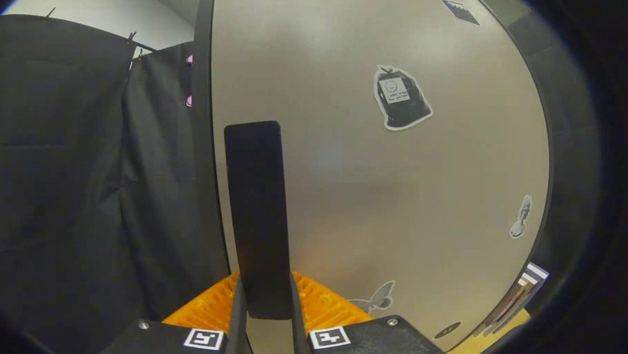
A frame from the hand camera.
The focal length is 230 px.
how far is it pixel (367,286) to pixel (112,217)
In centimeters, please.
91.7 cm

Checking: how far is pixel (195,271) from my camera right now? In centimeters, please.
70.0 cm

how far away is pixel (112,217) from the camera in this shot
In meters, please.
0.592 m

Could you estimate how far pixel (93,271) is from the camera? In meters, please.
0.444 m

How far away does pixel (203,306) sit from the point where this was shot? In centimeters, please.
8.4 cm

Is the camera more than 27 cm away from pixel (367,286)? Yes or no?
no

